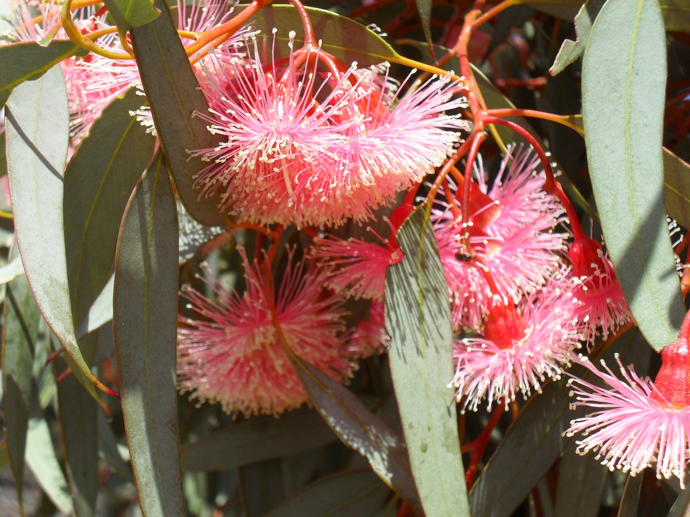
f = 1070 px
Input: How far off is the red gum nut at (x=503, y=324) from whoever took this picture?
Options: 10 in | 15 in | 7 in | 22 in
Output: 10 in
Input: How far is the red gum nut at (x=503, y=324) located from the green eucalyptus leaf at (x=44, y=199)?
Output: 4 in
